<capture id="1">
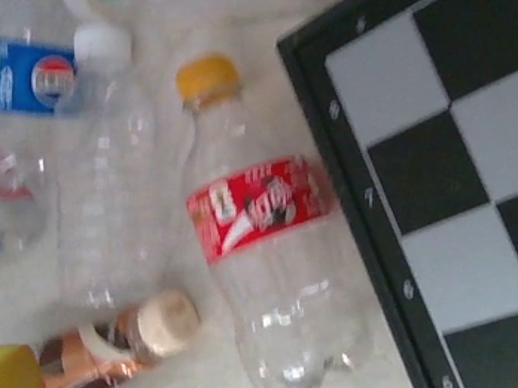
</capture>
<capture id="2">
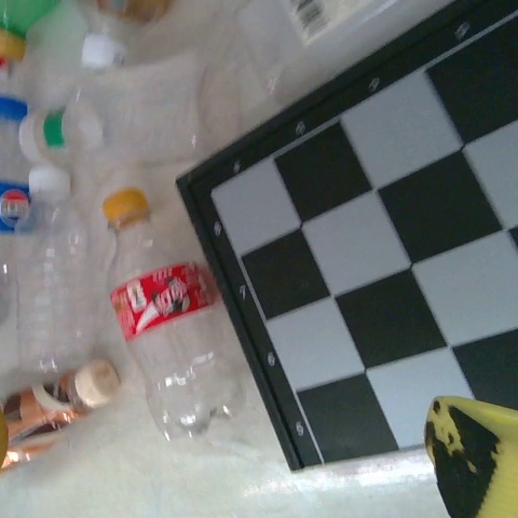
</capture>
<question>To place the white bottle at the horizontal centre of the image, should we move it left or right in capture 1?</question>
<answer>right</answer>
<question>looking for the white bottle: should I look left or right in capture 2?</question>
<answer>left</answer>
